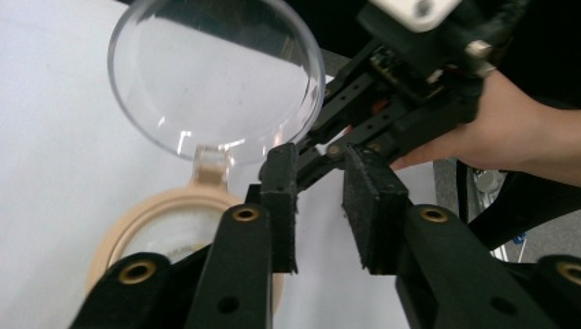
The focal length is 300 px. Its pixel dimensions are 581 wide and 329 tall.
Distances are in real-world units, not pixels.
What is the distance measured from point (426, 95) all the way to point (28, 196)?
26.9cm

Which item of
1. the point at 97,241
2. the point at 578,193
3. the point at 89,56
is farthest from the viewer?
the point at 578,193

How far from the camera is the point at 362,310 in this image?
0.232m

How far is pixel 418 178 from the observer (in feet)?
1.044

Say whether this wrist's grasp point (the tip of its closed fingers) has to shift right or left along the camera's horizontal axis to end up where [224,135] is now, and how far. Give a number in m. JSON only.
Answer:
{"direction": "left", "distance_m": 0.041}

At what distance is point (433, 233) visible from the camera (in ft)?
0.216

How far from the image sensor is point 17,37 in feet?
0.903

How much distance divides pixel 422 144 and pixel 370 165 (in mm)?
89

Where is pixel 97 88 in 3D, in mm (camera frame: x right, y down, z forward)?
(-176, -70, 270)

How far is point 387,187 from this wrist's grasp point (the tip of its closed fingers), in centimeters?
3.8

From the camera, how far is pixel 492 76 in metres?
0.185

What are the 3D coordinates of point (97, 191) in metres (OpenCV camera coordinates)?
(-0.146, 0.020, 0.224)

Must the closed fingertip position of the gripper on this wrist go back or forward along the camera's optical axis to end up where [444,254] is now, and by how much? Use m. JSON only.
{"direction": "back", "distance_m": 0.052}

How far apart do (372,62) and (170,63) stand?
114mm

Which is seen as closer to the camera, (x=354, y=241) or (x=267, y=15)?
(x=267, y=15)

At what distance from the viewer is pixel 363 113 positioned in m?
0.190

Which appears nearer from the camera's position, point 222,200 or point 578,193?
point 222,200

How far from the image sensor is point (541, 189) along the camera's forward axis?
0.377 m

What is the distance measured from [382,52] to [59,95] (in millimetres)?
268

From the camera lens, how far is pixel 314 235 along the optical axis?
253mm

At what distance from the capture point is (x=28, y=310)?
17.8cm

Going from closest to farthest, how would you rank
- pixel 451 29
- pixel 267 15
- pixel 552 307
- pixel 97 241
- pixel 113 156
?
1. pixel 552 307
2. pixel 267 15
3. pixel 451 29
4. pixel 97 241
5. pixel 113 156

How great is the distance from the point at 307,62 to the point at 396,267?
0.251 ft

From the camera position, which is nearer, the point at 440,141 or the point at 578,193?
the point at 440,141

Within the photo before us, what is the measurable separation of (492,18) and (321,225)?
0.616ft

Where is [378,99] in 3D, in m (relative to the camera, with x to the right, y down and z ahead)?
(0.055, -0.041, 0.186)

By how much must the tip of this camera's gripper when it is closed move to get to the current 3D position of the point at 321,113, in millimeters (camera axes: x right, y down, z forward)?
(9, -34, 74)
